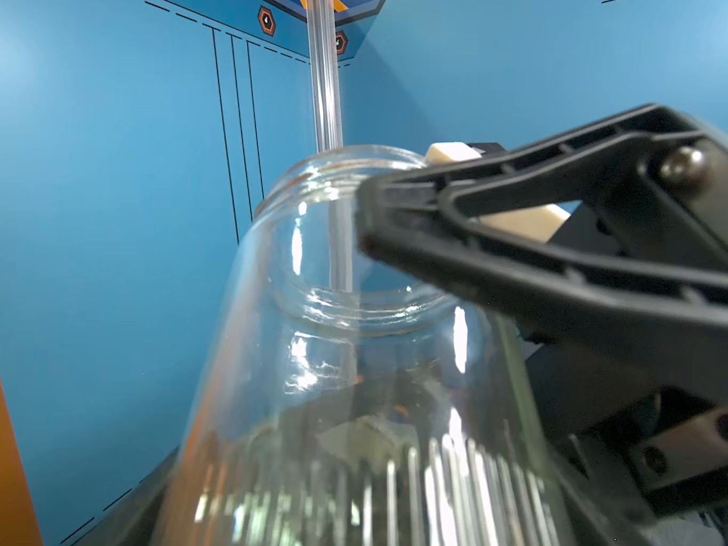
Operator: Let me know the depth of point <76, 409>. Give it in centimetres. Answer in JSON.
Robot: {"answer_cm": 42.4}
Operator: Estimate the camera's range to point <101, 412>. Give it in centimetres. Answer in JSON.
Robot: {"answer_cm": 44.7}
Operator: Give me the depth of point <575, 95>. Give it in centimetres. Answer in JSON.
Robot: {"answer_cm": 57.0}
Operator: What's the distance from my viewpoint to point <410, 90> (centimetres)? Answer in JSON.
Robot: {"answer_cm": 69.2}
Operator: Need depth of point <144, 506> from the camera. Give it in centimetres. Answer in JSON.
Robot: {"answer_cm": 6.1}
